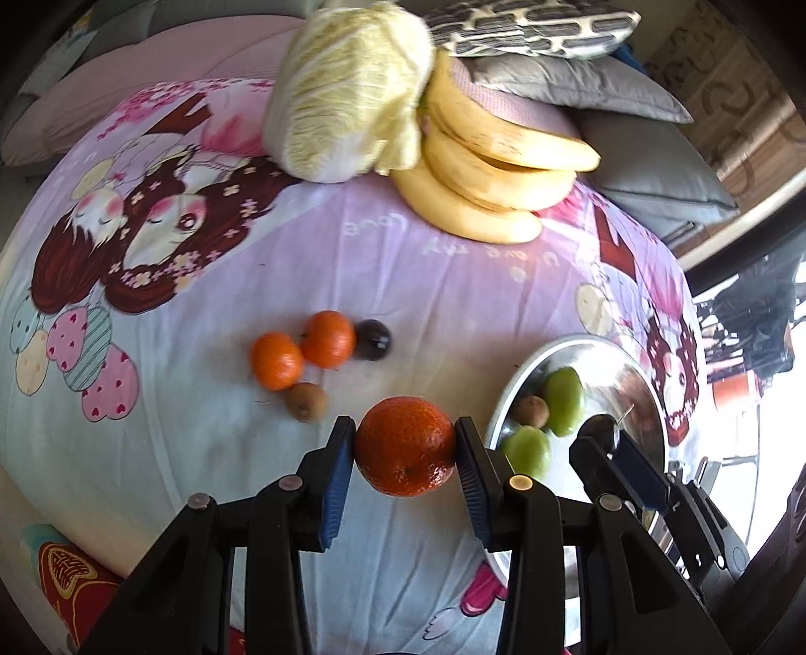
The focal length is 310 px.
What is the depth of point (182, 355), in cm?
17.9
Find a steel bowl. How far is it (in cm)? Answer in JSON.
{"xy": [617, 385], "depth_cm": 25.1}
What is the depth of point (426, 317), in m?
0.231
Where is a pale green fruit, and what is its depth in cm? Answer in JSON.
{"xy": [527, 451], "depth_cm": 18.9}
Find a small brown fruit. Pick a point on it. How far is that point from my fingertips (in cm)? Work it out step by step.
Where the fingertips would meet: at (401, 427), depth ≈ 13.1 cm
Small brown fruit: at (306, 399), depth ≈ 17.8 cm
Ahead = object depth − fingertip depth = 17.8 − 13.1 = 4.7 cm
Right of the fingertips ≈ -5.7 cm
Down from the fingertips ≈ -0.3 cm
Total distance = √(ahead² + right² + down²) = √(4.7² + (-5.7)² + (-0.3)²) = 7.4 cm
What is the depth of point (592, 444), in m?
0.125
